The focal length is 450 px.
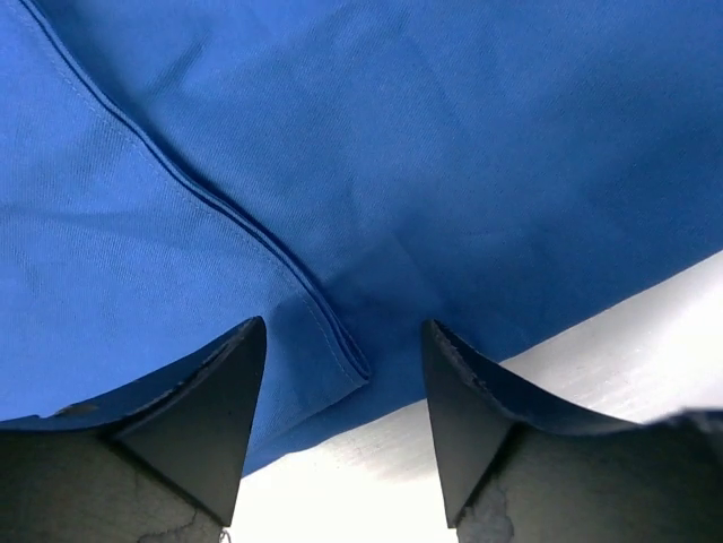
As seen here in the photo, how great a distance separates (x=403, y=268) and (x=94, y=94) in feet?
0.365

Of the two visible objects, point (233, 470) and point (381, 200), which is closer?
point (233, 470)

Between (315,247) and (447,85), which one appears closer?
(447,85)

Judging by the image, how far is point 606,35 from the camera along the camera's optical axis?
0.117m

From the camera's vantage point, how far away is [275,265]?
0.156 m

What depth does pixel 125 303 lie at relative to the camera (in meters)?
0.165

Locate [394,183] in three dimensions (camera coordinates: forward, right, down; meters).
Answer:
(0.142, 0.011, -0.030)

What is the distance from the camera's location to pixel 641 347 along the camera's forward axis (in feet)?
0.462

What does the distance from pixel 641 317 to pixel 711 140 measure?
0.176ft

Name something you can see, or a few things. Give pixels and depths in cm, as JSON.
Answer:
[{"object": "stitched hem", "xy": [215, 204], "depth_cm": 14.6}]

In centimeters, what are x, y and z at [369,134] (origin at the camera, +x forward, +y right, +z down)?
(14.0, 0.3, -4.5)

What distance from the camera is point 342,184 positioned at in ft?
0.482

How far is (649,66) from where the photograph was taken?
11.7 centimetres

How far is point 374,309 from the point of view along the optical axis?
15.3 cm

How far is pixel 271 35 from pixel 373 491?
171mm

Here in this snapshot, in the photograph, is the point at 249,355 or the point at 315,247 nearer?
the point at 249,355

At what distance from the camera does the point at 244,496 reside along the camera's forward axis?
0.197m
